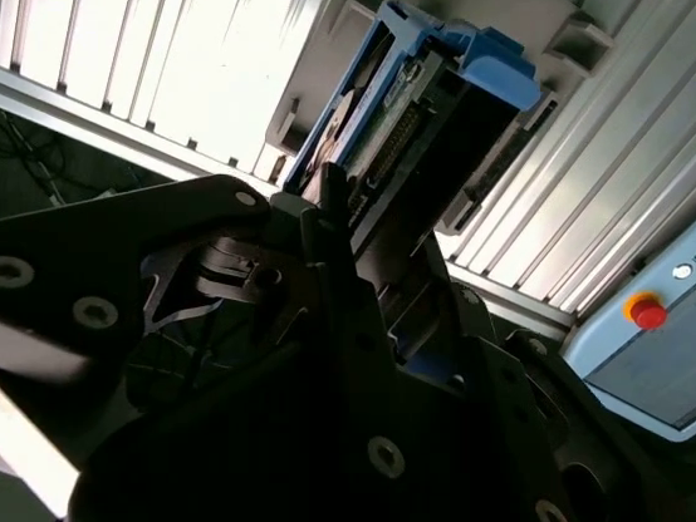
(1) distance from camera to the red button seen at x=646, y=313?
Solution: approximately 49.1 cm
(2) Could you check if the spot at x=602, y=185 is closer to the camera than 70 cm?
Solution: yes
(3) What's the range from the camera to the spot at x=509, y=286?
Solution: approximately 53.4 cm
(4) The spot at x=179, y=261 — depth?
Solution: approximately 9.6 cm
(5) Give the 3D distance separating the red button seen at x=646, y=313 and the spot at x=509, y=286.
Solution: approximately 12.8 cm
